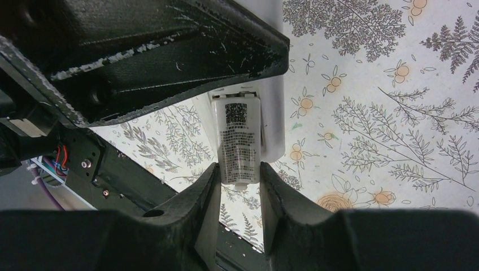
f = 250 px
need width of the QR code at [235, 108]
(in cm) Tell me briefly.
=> Maybe 1.0 cm.
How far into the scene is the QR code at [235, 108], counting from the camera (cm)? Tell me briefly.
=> 12.5 cm or so.
